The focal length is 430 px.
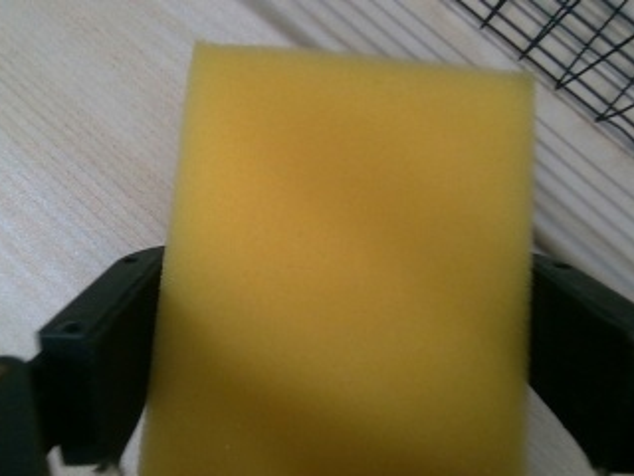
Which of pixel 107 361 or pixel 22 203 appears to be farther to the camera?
pixel 22 203

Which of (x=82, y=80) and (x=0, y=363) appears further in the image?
(x=82, y=80)

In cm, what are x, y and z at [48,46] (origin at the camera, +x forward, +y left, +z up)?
(11.3, 7.3, 5.2)

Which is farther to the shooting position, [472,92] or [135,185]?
[135,185]

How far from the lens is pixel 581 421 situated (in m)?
0.073

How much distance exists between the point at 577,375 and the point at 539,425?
0.044m

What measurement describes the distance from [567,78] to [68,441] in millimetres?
140

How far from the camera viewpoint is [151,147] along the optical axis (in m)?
0.111

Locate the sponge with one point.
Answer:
[351, 227]

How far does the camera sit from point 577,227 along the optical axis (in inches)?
4.53

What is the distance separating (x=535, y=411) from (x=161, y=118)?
0.121 metres

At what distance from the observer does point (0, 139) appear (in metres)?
0.109

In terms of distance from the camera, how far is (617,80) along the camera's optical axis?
11.9 centimetres

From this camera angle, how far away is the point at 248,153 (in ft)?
0.266

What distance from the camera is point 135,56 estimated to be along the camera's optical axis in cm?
11.4

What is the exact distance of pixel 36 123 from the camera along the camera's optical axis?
0.110m

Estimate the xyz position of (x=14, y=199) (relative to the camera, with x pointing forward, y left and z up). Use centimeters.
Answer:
(10.8, 7.9, 1.0)

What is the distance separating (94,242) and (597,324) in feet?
0.358
